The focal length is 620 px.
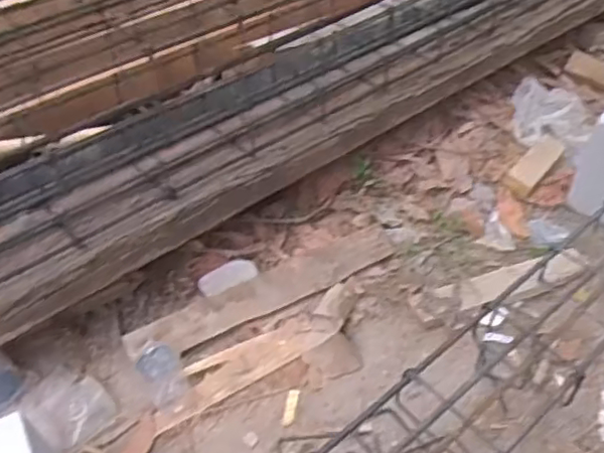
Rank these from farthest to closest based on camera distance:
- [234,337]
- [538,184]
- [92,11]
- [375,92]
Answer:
[538,184] → [375,92] → [234,337] → [92,11]

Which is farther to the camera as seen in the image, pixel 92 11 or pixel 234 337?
pixel 234 337

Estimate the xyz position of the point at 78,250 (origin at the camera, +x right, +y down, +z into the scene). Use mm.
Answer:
(-313, 33, 871)

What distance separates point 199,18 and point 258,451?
66.1cm

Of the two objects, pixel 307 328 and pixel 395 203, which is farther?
pixel 395 203

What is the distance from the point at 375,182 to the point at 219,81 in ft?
1.16

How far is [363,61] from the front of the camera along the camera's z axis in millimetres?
1117

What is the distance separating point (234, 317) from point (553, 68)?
3.101ft

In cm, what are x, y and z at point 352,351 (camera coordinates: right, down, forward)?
(7.7, 19.0, 94.3)

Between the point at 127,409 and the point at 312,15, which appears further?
the point at 312,15

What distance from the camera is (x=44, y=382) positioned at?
0.93 m

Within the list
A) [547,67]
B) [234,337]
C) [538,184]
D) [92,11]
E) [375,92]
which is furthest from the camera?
[547,67]

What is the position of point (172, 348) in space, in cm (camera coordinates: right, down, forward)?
(-19.6, 18.6, 94.6)

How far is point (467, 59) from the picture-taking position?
47.24 inches

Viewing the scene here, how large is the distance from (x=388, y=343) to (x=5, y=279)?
55.6 cm

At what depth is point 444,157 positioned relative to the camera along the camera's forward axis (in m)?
1.22

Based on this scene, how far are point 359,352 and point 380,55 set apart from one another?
0.53 metres

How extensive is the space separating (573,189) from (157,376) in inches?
31.83

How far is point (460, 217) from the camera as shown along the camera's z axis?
1.12 metres

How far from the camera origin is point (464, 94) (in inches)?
52.17

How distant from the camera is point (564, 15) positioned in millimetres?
1371

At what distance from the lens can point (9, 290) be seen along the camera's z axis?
2.684ft

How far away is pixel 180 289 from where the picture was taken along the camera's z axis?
1051mm
